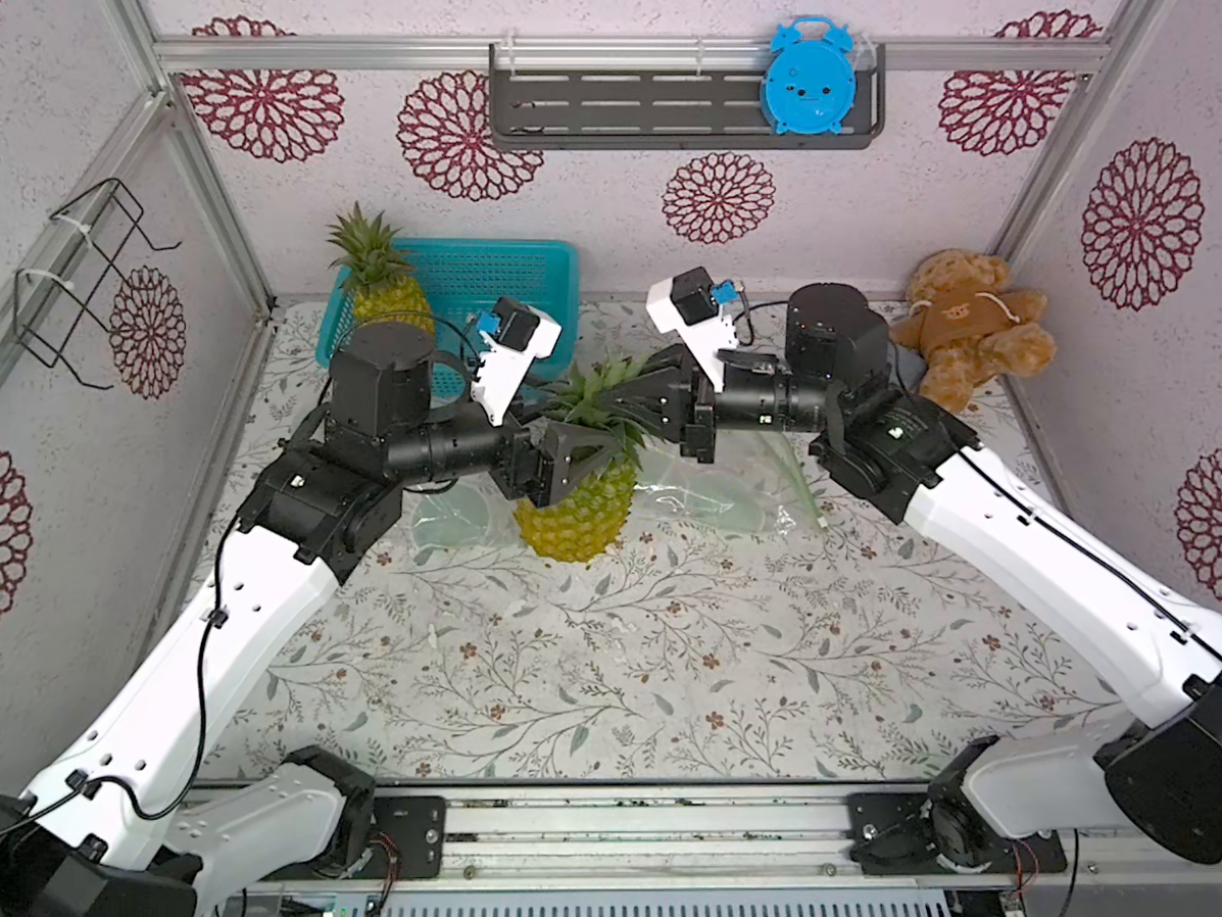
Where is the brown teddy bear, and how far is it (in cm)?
(977, 330), 107.5 cm
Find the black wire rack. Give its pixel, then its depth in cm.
(43, 305), 73.4 cm
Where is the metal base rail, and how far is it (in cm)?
(800, 838), 76.9 cm
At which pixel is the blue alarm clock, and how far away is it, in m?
(811, 81), 0.902 m
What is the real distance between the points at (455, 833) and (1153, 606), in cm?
65.2
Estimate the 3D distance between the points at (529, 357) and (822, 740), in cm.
55.8
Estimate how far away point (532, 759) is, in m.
0.807
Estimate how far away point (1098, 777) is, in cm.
50.0
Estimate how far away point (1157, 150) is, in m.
0.909
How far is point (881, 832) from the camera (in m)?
0.753
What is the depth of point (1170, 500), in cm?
88.8
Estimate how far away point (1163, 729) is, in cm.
41.8
